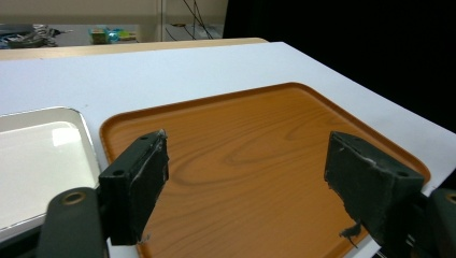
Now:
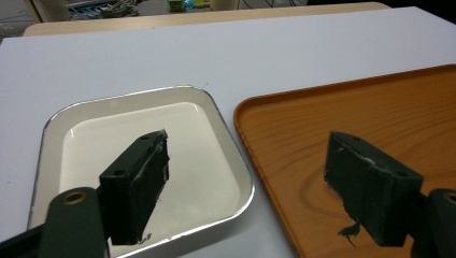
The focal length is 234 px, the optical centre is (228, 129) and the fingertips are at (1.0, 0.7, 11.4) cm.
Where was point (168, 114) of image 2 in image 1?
[39, 133]
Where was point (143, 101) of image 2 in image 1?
[14, 122]
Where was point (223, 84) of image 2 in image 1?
[100, 105]
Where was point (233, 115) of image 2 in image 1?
[100, 129]
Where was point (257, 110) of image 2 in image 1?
[126, 123]
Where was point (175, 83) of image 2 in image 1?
[51, 105]
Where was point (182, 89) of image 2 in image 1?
[54, 110]
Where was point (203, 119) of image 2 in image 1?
[74, 135]
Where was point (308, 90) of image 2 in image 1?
[174, 105]
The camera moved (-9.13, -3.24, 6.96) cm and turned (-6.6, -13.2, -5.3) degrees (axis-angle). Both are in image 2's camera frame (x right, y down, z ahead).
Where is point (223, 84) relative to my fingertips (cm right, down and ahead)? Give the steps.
In image 1: (100, 105)
Lens distortion: small
With the camera's turn undone = (100, 105) rotated by (6.6, 13.2, 5.3) degrees = (165, 72)
Parallax in x = 165 − 223 = -58 px
Pixels from centre = 165 − 228 = -63 px
Depth = (focal length × move right − pixels from centre × move ahead) / parallax = (234 × (-9.13) − (-63) × 6.96) / (-58) = (-2136.42 − (-438.48)) / (-58) = -1697.94 / (-58) = 29.3 cm
Right of the camera = (x − centre x) × depth / focal length = (223 − 228) × 29.3 / 234 = -0.6 cm
Down from the camera = (y − centre y) × depth / focal length = (84 − 129) × 29.3 / 234 = -5.6 cm
From the fingertips = (right, down, depth) − fingertips = (-0.6, -5.6, 29.3) − (1.0, 0.7, 11.4) = (-1.6, -6.3, 17.9) cm
Between the fingers? no
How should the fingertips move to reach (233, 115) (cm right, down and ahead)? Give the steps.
In image 1: (100, 129)
Lens distortion: small
With the camera's turn undone = (100, 129) rotated by (6.6, 13.2, 5.3) degrees = (164, 95)
Parallax in x = 164 − 233 = -69 px
Pixels from centre = 164 − 228 = -64 px
Depth = (focal length × move right − pixels from centre × move ahead) / parallax = (234 × (-9.13) − (-64) × 6.96) / (-69) = (-2136.42 − (-445.44)) / (-69) = -1690.98 / (-69) = 24.5 cm
Right of the camera = (x − centre x) × depth / focal length = (233 − 228) × 24.5 / 234 = 0.5 cm
Down from the camera = (y − centre y) × depth / focal length = (115 − 129) × 24.5 / 234 = -1.5 cm
From the fingertips = (right, down, depth) − fingertips = (0.5, -1.5, 24.5) − (1.0, 0.7, 11.4) = (-0.5, -2.2, 13.1) cm
Between the fingers? no
